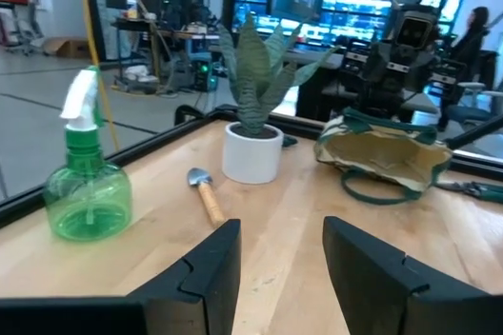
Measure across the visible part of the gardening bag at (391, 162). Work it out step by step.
Actual size ≈ 20.6 cm
Edges: (315, 145), (439, 174)
Apparent size = √((439 − 315)² + (174 − 145)²) = 127 px
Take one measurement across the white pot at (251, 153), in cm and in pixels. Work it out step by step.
Actual size ≈ 9.0 cm
Edges: (223, 151), (279, 156)
Apparent size = √((279 − 223)² + (156 − 151)²) = 56 px
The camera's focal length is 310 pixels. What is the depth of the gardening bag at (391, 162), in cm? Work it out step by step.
Distance from the camera = focal length × actual size ÷ apparent size = 310 × 20.6 ÷ 127 = 50.3 cm
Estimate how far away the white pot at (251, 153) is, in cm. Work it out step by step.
Distance from the camera = focal length × actual size ÷ apparent size = 310 × 9.0 ÷ 56 = 49.8 cm
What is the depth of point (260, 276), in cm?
31.0
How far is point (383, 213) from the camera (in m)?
0.451
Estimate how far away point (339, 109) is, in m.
1.000
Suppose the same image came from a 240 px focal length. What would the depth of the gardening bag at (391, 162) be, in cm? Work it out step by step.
Distance from the camera = focal length × actual size ÷ apparent size = 240 × 20.6 ÷ 127 = 38.9 cm
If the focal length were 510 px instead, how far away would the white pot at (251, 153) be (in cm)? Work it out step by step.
Distance from the camera = focal length × actual size ÷ apparent size = 510 × 9.0 ÷ 56 = 82.0 cm
